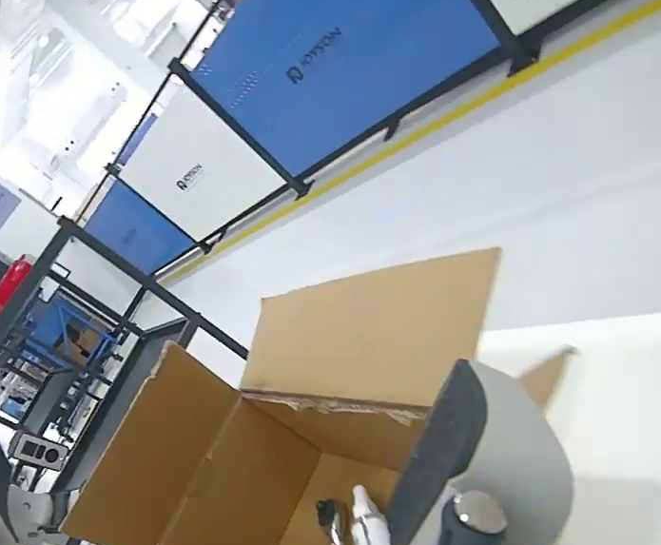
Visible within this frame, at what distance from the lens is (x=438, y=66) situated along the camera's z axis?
2.365 m

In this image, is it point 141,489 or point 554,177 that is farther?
point 554,177

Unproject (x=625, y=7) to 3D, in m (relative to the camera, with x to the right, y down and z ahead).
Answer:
(1.088, -0.977, 2.018)

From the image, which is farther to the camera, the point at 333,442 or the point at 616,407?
the point at 333,442

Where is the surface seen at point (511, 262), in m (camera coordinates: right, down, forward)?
(0.539, -0.011, 1.554)

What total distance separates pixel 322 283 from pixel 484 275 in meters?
0.186

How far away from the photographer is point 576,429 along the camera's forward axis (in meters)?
0.420

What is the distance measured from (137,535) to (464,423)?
1.624ft

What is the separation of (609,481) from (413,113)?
2.547m

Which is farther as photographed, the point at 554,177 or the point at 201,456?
the point at 554,177

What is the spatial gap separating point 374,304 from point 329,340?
0.058 meters

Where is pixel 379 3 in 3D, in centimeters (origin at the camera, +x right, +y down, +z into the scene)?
(19.3, -113.5, 219.4)

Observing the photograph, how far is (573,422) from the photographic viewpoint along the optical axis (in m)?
0.425

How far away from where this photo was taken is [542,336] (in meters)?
0.507

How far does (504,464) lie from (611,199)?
159.0 cm

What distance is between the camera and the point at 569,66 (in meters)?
2.029

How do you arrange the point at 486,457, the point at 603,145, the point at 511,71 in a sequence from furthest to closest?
1. the point at 511,71
2. the point at 603,145
3. the point at 486,457

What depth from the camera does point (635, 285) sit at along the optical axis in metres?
1.239

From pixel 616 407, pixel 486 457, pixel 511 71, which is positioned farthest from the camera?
pixel 511 71

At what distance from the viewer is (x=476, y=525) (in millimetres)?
71

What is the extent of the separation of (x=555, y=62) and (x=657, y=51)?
43.5 centimetres

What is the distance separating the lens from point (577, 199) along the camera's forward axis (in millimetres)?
1549

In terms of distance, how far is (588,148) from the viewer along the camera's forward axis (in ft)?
5.467
